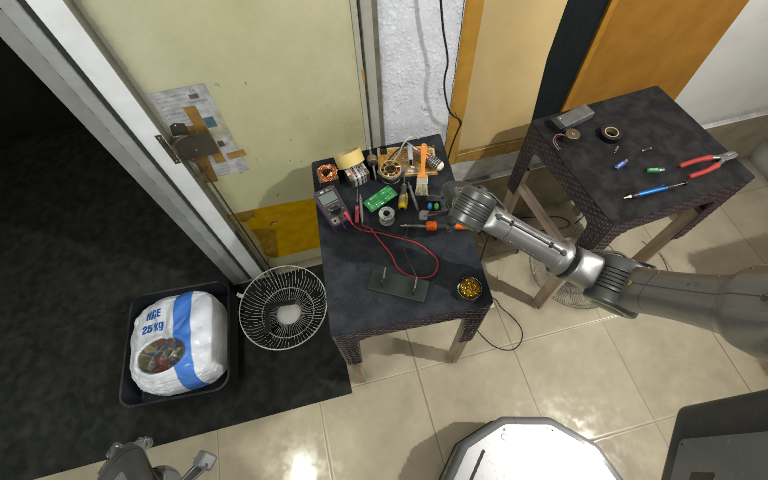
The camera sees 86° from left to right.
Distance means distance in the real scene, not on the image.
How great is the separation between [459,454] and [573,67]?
124.1cm

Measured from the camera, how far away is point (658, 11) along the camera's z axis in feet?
3.77

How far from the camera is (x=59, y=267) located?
193.1 cm

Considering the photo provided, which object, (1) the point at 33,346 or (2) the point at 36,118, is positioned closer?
(1) the point at 33,346

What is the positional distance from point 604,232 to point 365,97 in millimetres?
771

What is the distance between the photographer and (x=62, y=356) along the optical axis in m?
1.73

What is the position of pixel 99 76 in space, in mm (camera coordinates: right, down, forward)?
(-617, -354, 891)

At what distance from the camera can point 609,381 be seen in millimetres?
1596

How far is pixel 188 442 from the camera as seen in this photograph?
5.094 ft

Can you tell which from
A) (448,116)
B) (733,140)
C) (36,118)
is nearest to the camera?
(448,116)

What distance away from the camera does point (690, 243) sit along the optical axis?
6.111 feet

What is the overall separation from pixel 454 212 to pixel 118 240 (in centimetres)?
184.8

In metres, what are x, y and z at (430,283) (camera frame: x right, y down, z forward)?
(0.118, 0.111, 1.046)

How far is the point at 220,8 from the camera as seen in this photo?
2.827ft

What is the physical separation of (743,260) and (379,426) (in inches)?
68.33

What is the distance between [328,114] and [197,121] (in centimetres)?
35.0

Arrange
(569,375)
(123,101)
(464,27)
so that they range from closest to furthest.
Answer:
1. (123,101)
2. (464,27)
3. (569,375)

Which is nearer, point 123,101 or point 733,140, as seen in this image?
point 123,101

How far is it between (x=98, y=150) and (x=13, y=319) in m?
0.96

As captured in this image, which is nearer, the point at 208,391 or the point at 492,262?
the point at 208,391

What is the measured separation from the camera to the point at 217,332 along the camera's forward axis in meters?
1.55

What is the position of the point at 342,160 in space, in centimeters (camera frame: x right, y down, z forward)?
(-11.8, -22.5, 116.5)

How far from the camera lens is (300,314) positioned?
177.4cm
